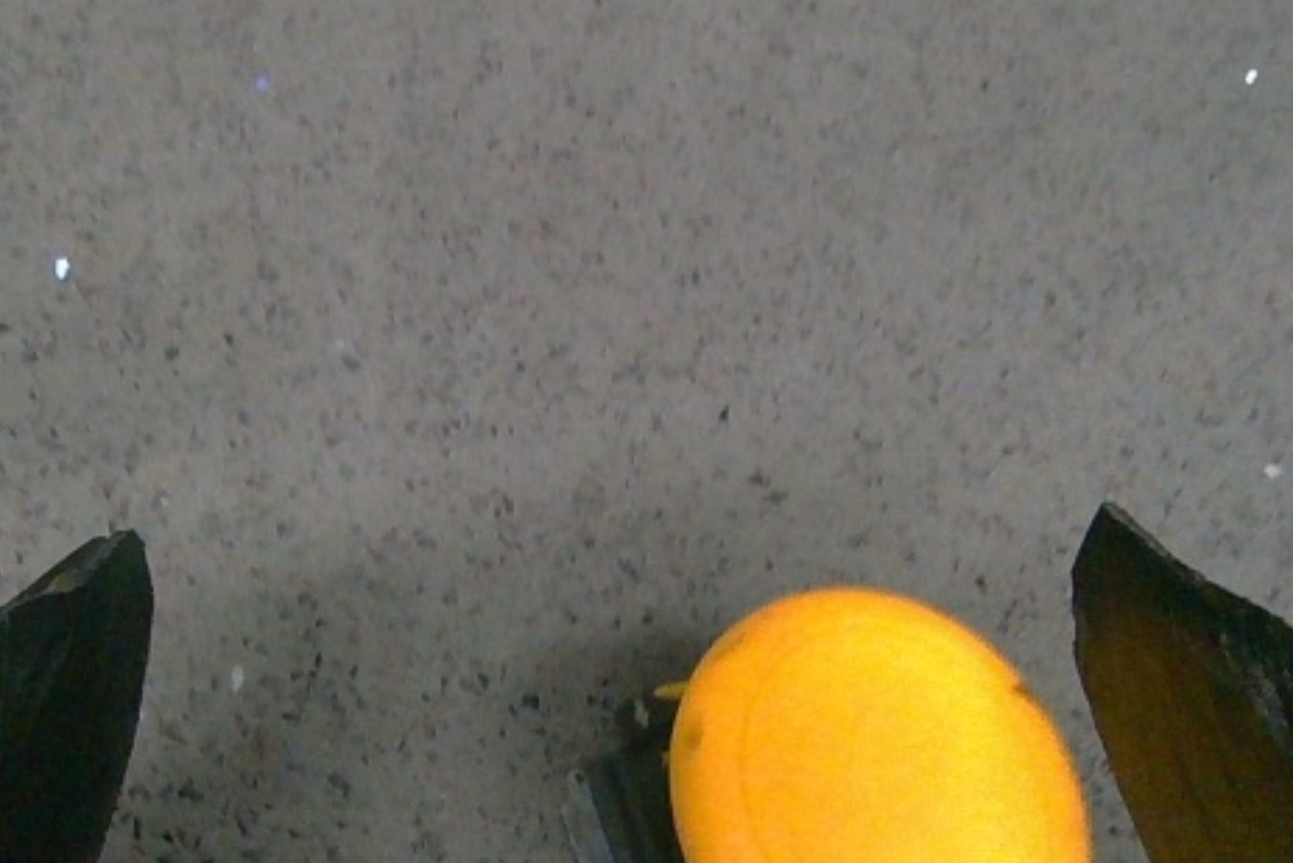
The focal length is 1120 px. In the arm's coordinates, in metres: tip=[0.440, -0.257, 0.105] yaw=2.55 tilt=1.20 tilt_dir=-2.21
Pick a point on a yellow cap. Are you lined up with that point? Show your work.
Yellow cap: pixel (883, 783)
Where the gripper would land if lowered vertically: (478, 805)
Offset right in the image: about 0.029 m
Offset up in the image: about -0.017 m
Image right, in the arm's axes = (cos(yaw), sin(yaw)) = (cos(2.55), sin(2.55)) = (-0.830, 0.558)
Image up, in the arm's axes = (-sin(yaw), cos(yaw)) = (-0.558, -0.830)
Move = offset right * image right + offset up * image up = 0.029 * (-0.830, 0.558) + (-0.017) * (-0.558, -0.830) = (-0.015, 0.030) m
New position = tip + move = (0.440, -0.257) + (-0.015, 0.030) = (0.425, -0.227) m
Length of the move = sqrt((-0.015)^2 + 0.030^2) = 0.034 m
Lined up (within 0.02 m)? 0.034 >= 0.02, so no
